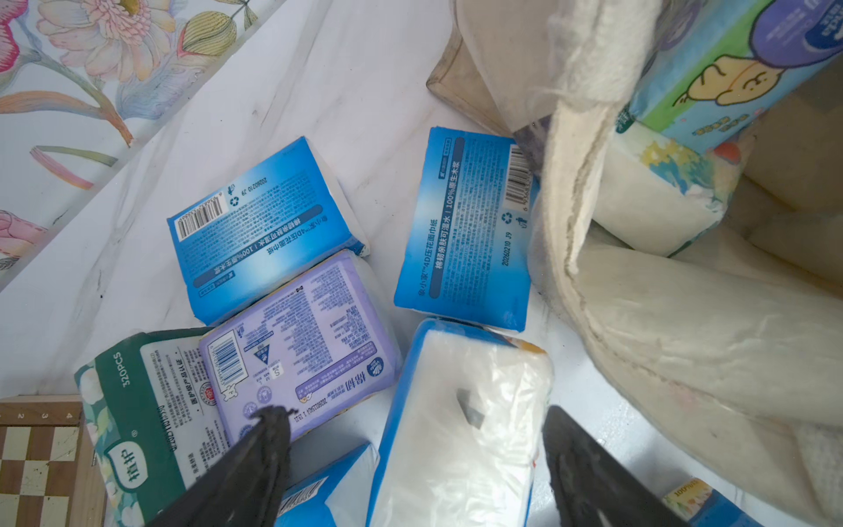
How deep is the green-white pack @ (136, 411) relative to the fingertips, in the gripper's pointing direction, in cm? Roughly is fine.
About 6 centimeters.
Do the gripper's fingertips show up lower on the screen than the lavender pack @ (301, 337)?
Yes.
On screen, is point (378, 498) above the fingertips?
No.
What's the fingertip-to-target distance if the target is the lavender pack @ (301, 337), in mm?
About 149 millimeters.
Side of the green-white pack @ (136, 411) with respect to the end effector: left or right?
Left.
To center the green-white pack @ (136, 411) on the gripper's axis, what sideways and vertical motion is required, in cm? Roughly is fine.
18 centimeters to the left / 8 centimeters down.
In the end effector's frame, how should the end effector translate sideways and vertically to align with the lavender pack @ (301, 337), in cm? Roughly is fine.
9 centimeters to the left / 6 centimeters down.
